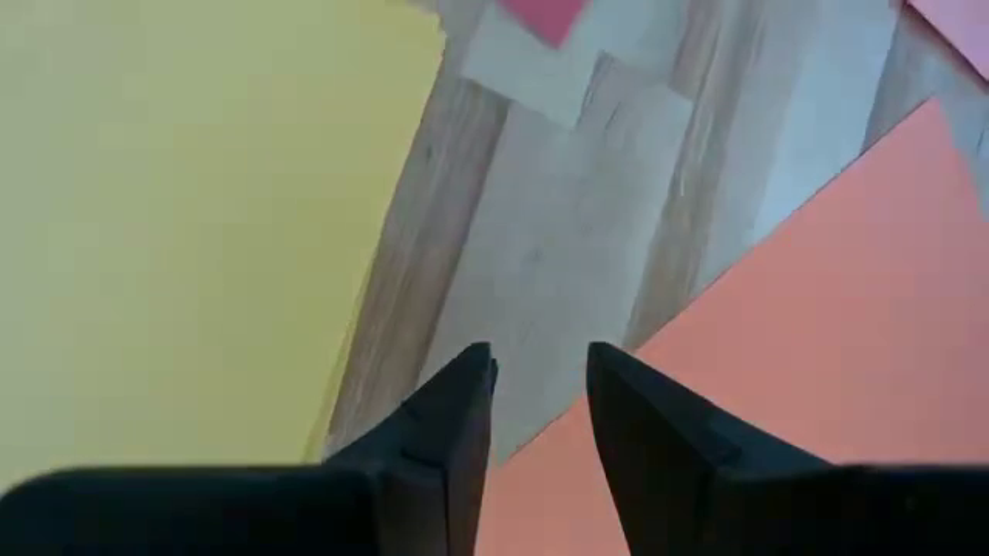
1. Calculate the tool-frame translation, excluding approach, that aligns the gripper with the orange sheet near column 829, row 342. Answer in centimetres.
right 14.2, down 4.8
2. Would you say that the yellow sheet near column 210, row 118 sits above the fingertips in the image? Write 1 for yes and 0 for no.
1
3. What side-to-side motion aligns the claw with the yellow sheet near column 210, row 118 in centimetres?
left 9.3
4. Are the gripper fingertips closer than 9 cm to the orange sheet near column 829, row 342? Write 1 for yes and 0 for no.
0
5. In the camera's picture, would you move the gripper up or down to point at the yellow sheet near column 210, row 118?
up
